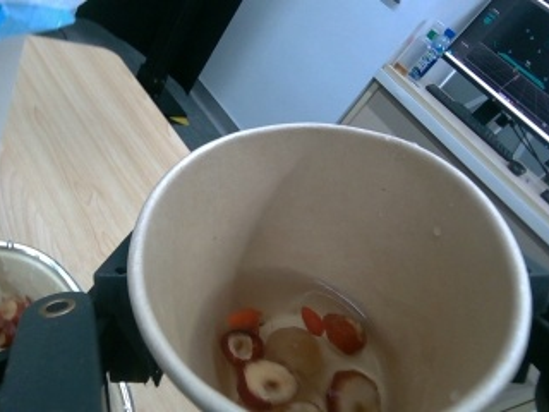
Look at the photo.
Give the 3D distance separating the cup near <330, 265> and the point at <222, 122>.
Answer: 1.828 m
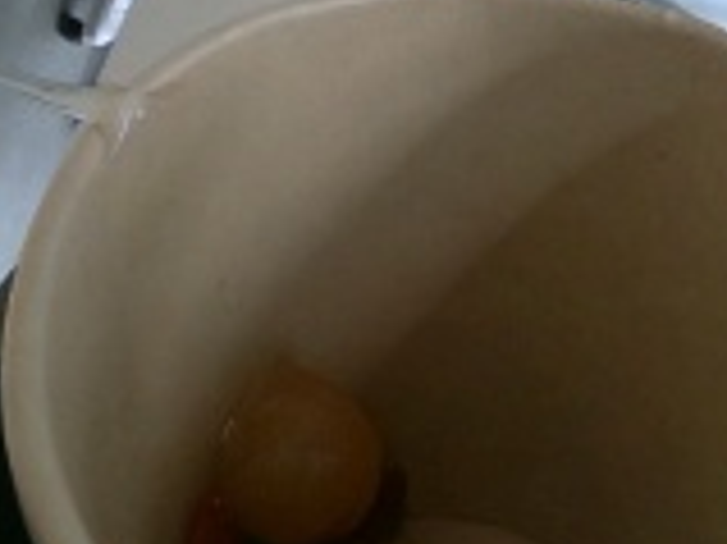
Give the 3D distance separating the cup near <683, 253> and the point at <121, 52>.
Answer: 1.496 m
